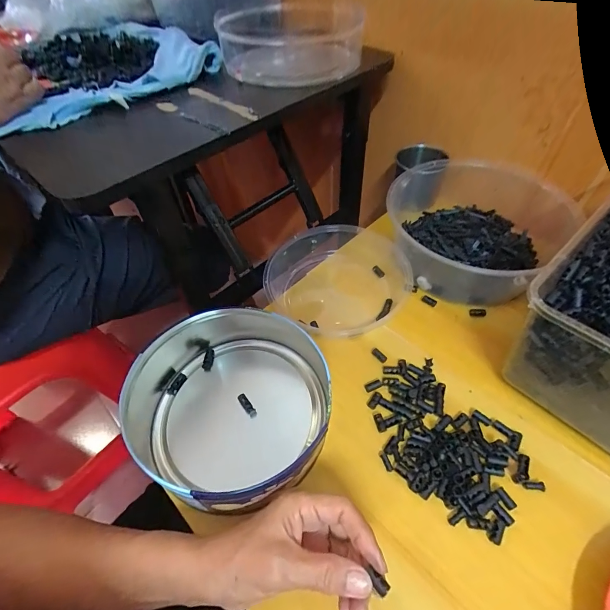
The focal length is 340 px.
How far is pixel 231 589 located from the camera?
0.776ft

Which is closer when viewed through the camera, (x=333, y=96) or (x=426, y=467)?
(x=426, y=467)

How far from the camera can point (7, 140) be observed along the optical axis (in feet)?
1.312

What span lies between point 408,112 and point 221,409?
1.931 ft

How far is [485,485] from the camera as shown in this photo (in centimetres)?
31.5

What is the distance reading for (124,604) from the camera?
25.7cm

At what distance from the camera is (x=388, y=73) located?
1.747 ft

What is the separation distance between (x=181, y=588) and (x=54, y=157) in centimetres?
48.7

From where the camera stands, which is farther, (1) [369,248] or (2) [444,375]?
(1) [369,248]

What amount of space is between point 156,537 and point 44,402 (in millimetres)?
910

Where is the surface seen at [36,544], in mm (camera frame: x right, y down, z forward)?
(-208, 185, 264)

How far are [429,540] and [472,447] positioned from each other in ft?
0.306

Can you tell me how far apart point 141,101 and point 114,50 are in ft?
0.580

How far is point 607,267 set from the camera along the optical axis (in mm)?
330

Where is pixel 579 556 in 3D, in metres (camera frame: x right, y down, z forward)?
(0.231, 0.212, 0.287)

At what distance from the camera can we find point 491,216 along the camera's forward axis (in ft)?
1.697

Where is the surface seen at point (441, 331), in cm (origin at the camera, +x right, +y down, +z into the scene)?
(17.6, 3.4, 44.0)

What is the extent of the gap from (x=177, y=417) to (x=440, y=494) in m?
0.373

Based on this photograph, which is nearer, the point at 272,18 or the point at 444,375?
the point at 444,375

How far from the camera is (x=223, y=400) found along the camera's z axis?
1.694 feet

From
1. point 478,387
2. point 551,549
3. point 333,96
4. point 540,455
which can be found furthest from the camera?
point 333,96

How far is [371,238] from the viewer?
505mm

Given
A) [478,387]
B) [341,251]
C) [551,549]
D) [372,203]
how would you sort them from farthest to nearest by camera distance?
1. [372,203]
2. [341,251]
3. [478,387]
4. [551,549]
